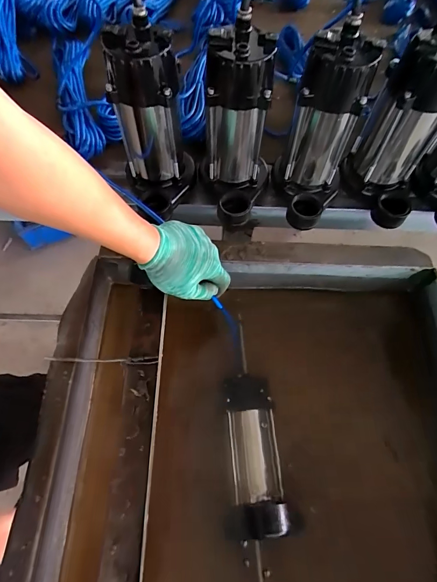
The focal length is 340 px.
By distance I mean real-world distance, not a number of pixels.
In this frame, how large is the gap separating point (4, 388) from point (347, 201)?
2.247 ft

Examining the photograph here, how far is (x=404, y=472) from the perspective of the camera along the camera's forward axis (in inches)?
19.95

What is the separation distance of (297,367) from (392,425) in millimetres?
173

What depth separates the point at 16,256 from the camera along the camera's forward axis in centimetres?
150.5

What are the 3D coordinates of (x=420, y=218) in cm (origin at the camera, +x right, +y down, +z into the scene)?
(36.4, -13.1, 60.8)

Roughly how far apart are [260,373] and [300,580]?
0.980 feet

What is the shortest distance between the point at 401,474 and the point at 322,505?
0.422 ft

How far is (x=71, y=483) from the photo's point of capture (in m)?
0.453

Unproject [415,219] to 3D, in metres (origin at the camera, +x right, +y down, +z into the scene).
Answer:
(0.358, -0.130, 0.611)

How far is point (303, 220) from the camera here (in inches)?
21.71

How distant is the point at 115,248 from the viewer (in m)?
0.399

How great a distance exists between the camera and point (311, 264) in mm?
561

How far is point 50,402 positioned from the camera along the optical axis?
44.3cm

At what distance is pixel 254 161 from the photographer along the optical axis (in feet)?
1.816

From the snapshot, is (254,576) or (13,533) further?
(254,576)

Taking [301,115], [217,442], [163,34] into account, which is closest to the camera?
[163,34]

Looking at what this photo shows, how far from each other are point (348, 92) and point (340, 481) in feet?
1.844

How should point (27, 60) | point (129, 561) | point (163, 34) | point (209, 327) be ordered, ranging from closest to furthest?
point (129, 561), point (163, 34), point (209, 327), point (27, 60)

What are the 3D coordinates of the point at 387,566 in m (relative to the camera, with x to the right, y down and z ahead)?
(0.240, 0.391, 0.478)

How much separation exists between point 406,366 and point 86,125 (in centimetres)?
71.5

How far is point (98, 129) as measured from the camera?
62.9 centimetres

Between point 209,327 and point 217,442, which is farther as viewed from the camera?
point 209,327

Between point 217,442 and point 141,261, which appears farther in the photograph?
point 217,442
